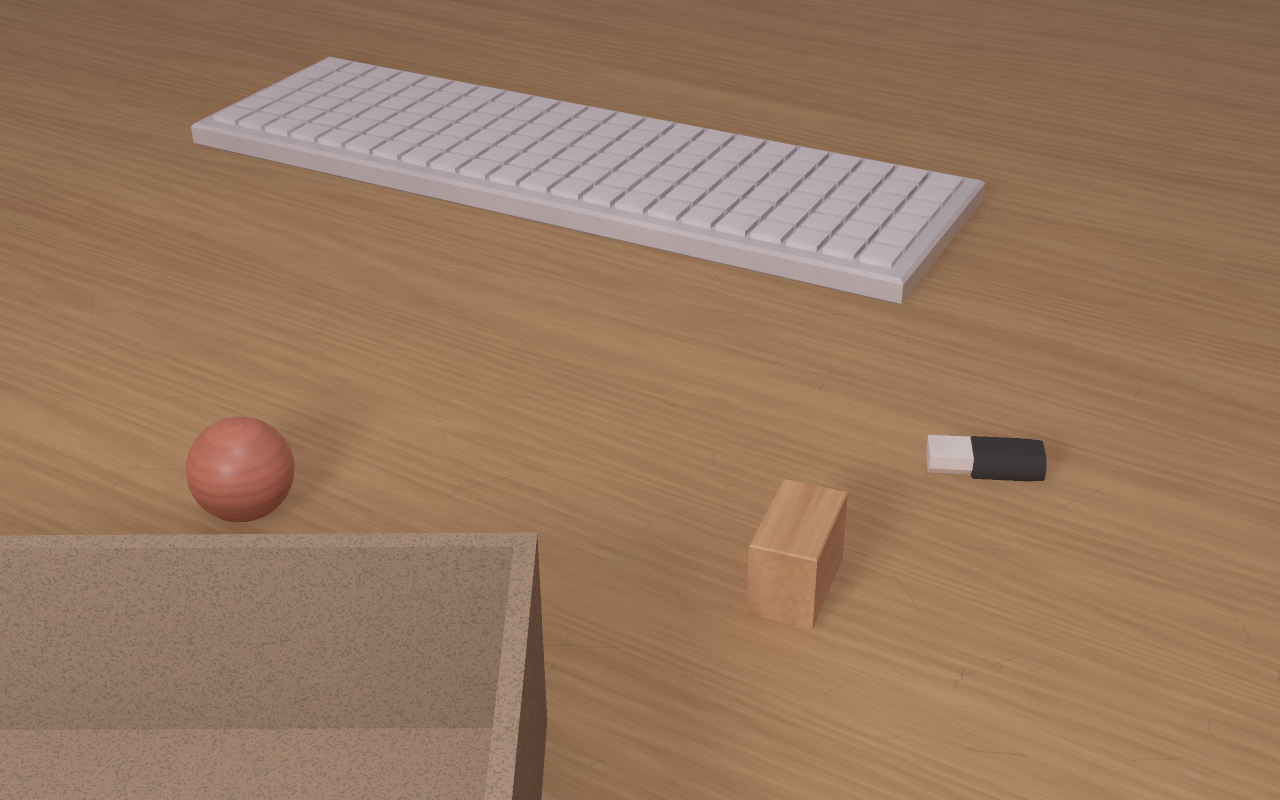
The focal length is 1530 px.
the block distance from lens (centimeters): 51.2
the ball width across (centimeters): 3.9
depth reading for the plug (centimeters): 59.4
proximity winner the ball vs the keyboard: ball
